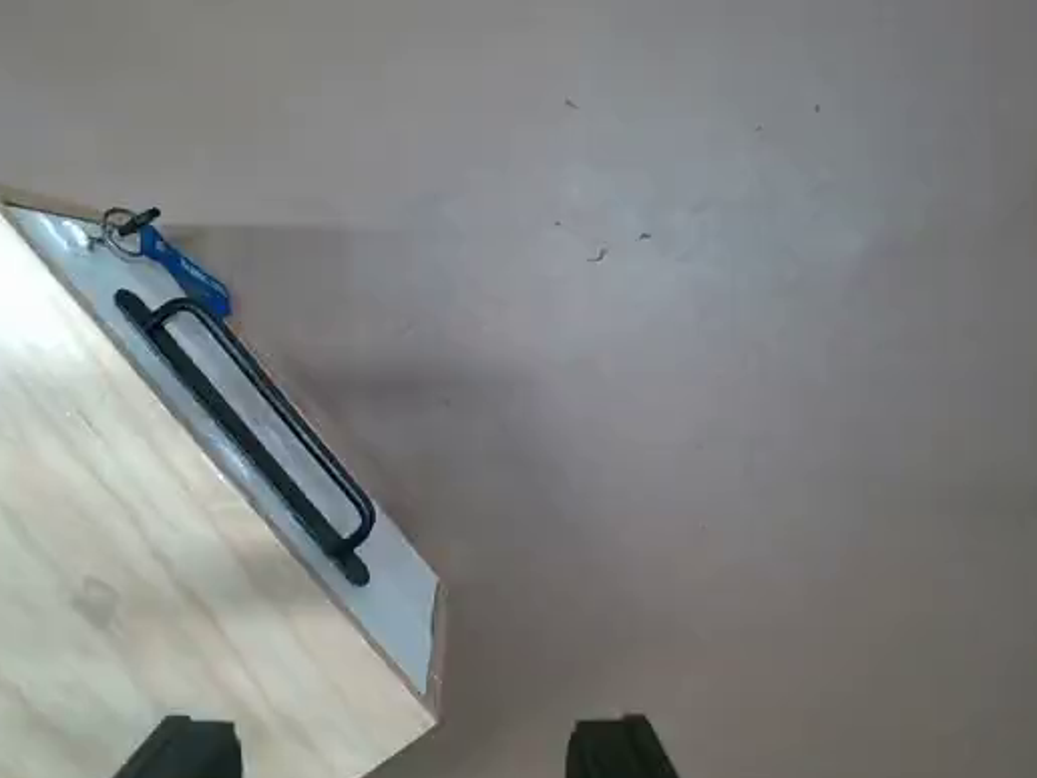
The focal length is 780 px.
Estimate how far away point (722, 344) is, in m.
0.565
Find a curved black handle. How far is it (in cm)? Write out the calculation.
Position in the image: (340, 547)
Endpoints: (236, 442), (288, 398)
Span in pixels = sqrt((288 - 236)**2 + (442 - 398)**2) = 68 px
Actual span ~ 3.9 cm
Depth = focal length * actual span / span in pixels = 780 * 3.9 / 68 = 44.7 cm
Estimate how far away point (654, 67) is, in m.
0.522
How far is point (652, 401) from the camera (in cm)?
57.5
